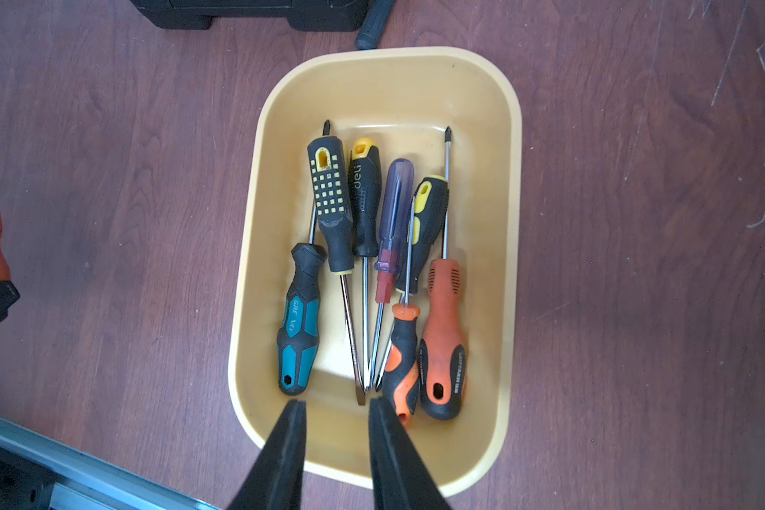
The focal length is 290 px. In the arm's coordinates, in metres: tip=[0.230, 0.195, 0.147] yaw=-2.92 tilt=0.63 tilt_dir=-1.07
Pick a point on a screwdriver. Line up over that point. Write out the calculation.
Screwdriver: pixel (443, 356)
Spot straight below the gripper: (375, 348)
Error right in the picture ~ 0.046 m
Error up in the picture ~ 0.001 m
Picture right, in the arm's axes = (cos(yaw), sin(yaw)) = (cos(-2.92), sin(-2.92)) = (-0.976, -0.220)
Picture up, in the arm's axes = (-sin(yaw), cos(yaw)) = (0.220, -0.976)
Move = error right * picture right + error up * picture up = 0.046 * (-0.976, -0.220) + 0.001 * (0.220, -0.976) = (-0.045, -0.011) m
New position = tip + move = (0.230, 0.195) + (-0.045, -0.011) = (0.185, 0.184) m
Distance to move = sqrt((-0.045)**2 + (-0.011)**2) = 0.046 m
Lined up already (within 0.02 m)? 0.046 >= 0.02, so no
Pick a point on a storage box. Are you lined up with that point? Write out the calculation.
Storage box: pixel (389, 95)
Spot straight below the gripper: (375, 348)
Error right in the picture ~ 0.014 m
Error up in the picture ~ 0.176 m
Picture right, in the arm's axes = (cos(yaw), sin(yaw)) = (cos(-2.92), sin(-2.92)) = (-0.976, -0.220)
Picture up, in the arm's axes = (-sin(yaw), cos(yaw)) = (0.220, -0.976)
Move = error right * picture right + error up * picture up = 0.014 * (-0.976, -0.220) + 0.176 * (0.220, -0.976) = (0.025, -0.175) m
New position = tip + move = (0.230, 0.195) + (0.025, -0.175) = (0.255, 0.020) m
Distance to move = sqrt(0.025**2 + (-0.175)**2) = 0.177 m
Lined up (within 0.02 m)? 0.177 >= 0.02, so no
